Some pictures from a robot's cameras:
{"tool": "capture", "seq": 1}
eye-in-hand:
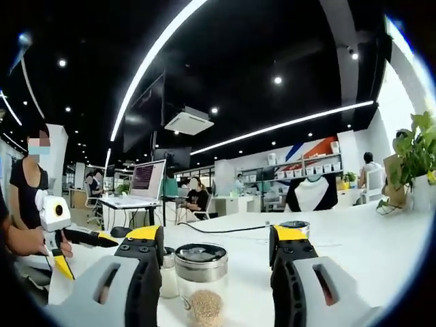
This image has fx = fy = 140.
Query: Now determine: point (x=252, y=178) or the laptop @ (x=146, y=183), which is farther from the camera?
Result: point (x=252, y=178)
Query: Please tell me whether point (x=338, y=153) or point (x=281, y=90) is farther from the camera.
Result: point (x=338, y=153)
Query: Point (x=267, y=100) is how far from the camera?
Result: 3.04 meters
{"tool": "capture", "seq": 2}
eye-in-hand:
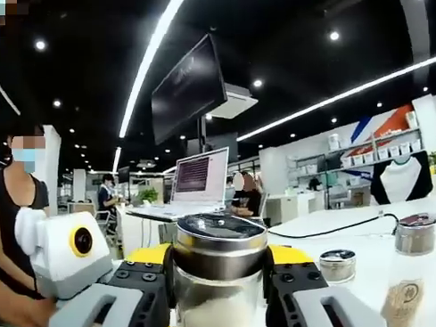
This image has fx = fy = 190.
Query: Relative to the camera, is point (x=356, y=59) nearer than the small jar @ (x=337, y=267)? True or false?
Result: false
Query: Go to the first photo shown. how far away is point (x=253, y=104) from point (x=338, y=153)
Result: 3.12 meters
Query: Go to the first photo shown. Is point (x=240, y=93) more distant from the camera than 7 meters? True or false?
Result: false
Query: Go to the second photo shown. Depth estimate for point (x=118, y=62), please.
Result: 2.35 meters
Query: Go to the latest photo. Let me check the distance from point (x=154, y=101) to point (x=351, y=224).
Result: 1.18 meters
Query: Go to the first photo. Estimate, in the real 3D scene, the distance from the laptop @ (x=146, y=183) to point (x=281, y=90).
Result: 3.13 meters
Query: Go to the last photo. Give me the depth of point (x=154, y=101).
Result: 1.05 meters
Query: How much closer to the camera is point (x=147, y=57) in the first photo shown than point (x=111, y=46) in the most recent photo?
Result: 0.69 meters
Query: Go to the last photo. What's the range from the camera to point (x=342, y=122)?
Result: 4.40 meters
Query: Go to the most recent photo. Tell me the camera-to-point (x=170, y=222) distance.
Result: 0.52 meters
